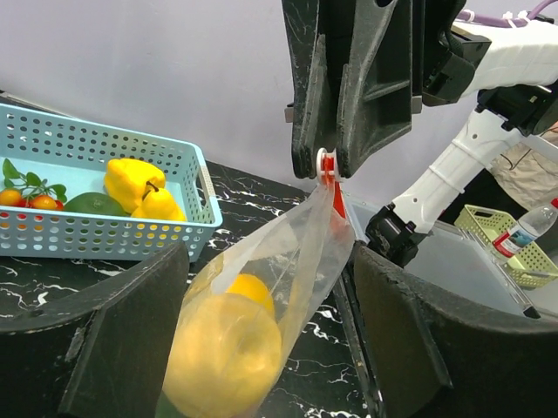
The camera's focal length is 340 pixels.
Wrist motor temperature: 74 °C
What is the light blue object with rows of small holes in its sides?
It is a plastic basket.
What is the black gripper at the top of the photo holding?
It is holding the top of a see-through bag with yellow and orange items inside.
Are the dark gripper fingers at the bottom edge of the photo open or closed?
They are open.
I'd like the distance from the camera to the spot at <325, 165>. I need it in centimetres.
13.5
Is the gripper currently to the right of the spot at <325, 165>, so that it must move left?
no
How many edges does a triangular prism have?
Nine edges
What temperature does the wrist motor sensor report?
The wrist motor sensor reports 74 °C.
